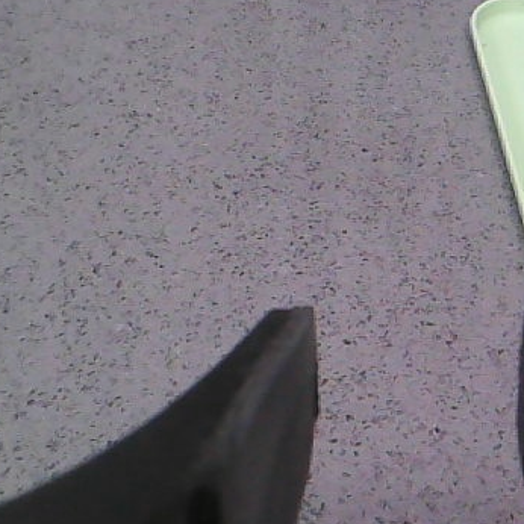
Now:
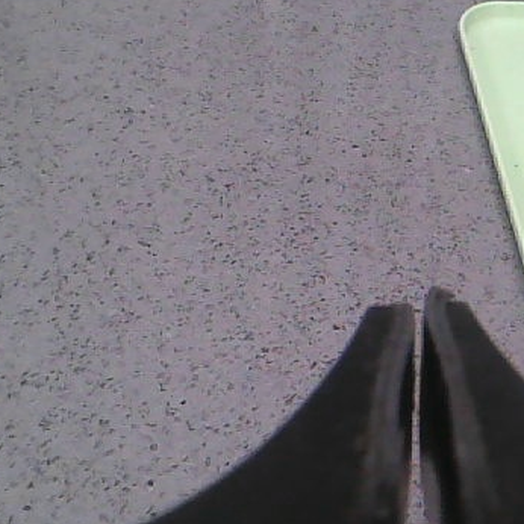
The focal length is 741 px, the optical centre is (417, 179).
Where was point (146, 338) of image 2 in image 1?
[154, 354]
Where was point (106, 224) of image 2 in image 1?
[113, 235]
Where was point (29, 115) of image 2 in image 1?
[33, 120]
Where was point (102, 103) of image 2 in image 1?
[107, 107]
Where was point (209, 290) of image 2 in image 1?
[218, 303]
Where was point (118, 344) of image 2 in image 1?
[126, 361]
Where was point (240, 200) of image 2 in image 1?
[248, 208]
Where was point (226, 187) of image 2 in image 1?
[234, 194]
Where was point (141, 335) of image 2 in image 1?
[149, 351]
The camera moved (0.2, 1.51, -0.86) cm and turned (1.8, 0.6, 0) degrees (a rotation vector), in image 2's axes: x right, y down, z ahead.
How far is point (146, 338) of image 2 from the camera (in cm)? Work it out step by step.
Match in image 1: (154, 354)
Lens distortion: small
Corrected for the turn = (154, 354) rotated by (-1.8, -0.6, 0) degrees = (143, 379)
Parallax in y = 379 - 338 = 41 px
Pixels from centre = 379 - 179 = 200 px
Depth = (focal length * move down - pixels from centre * move ahead) / parallax = (741 * 1.51 - 200 * (-0.86)) / 41 = (1118.91 - (-172)) / 41 = 1290.91 / 41 = 31.5 cm
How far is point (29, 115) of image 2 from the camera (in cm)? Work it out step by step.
Match in image 1: (33, 120)
Lens distortion: small
Corrected for the turn = (33, 120) rotated by (-1.8, -0.6, 0) degrees = (24, 143)
Parallax in y = 143 - 115 = 28 px
Pixels from centre = 143 - 179 = -36 px
Depth = (focal length * move down - pixels from centre * move ahead) / parallax = (741 * 1.51 - (-36) * (-0.86)) / 28 = (1118.91 - 30.96) / 28 = 1087.95 / 28 = 38.9 cm
